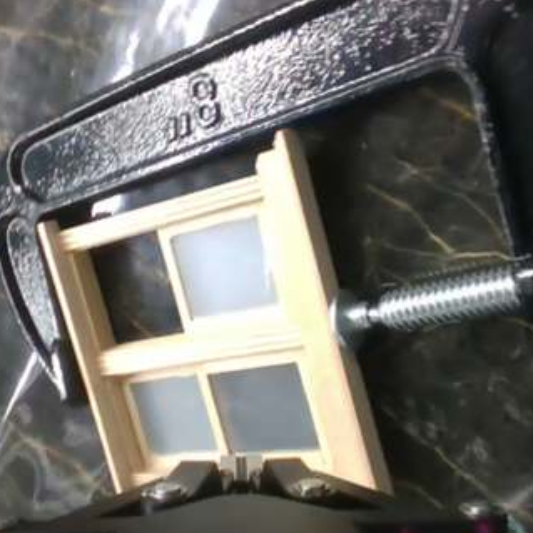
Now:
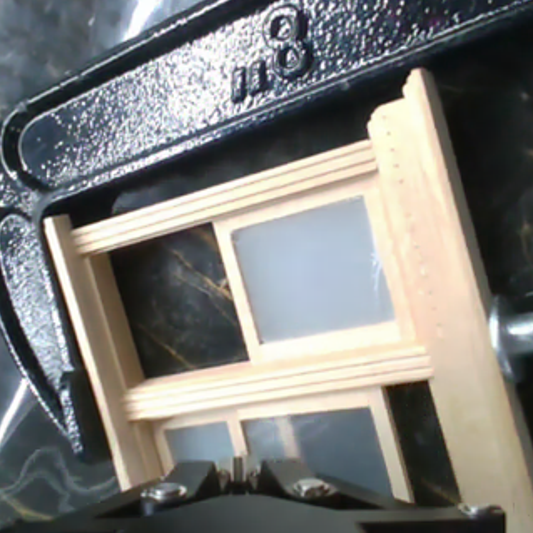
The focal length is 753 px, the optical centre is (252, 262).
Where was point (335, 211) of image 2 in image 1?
[238, 225]
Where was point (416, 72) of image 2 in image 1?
[280, 133]
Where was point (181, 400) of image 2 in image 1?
[138, 361]
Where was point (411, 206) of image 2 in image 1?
[284, 224]
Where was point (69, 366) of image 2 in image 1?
[58, 335]
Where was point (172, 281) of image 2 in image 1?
[134, 272]
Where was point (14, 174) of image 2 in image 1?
[18, 188]
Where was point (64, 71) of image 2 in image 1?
[54, 109]
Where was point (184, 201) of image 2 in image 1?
[137, 213]
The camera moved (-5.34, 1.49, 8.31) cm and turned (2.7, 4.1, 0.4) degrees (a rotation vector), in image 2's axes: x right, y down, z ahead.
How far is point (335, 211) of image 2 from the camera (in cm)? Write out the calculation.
In image 1: (238, 225)
Lens distortion: small
Without the rotation = (238, 225) rotated by (-2.7, -4.1, -0.4) degrees = (184, 261)
Parallax in x = 184 − 335 = -151 px
Pixels from centre = 184 − 252 = -68 px
Depth = (focal length × move right − pixels from centre × move ahead) / parallax = (753 × (-5.34) − (-68) × 8.31) / (-151) = (-4021.02 − (-565.08)) / (-151) = -3455.94 / (-151) = 22.9 cm
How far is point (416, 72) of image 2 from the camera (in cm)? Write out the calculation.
In image 1: (280, 133)
Lens distortion: small
Without the rotation = (280, 133) rotated by (-2.7, -4.1, -0.4) degrees = (225, 169)
Parallax in x = 225 − 416 = -191 px
Pixels from centre = 225 − 252 = -27 px
Depth = (focal length × move right − pixels from centre × move ahead) / parallax = (753 × (-5.34) − (-27) × 8.31) / (-191) = (-4021.02 − (-224.37)) / (-191) = -3796.65 / (-191) = 19.9 cm
